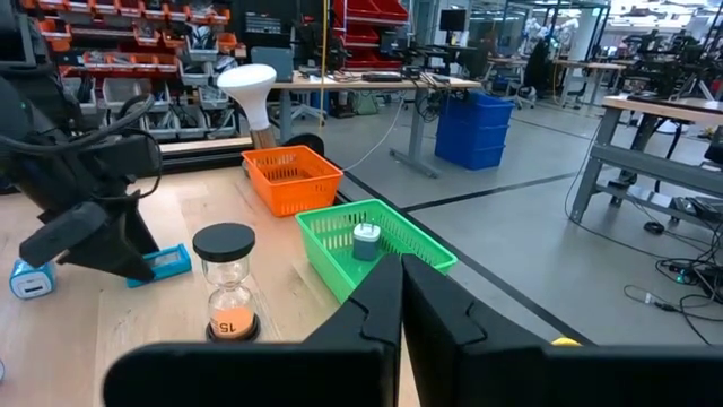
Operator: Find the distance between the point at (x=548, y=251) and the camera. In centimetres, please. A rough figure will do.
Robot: Approx. 228 centimetres.
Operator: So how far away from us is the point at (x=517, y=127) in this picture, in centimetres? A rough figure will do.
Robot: Approx. 500 centimetres.
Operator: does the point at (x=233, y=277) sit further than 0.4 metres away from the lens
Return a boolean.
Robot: False
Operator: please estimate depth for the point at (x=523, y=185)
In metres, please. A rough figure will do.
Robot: Approx. 3.26 metres.
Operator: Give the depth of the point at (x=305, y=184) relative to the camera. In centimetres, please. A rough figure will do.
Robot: Approx. 53 centimetres.
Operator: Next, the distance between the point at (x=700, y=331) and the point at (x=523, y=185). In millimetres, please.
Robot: Approx. 1753 millimetres.
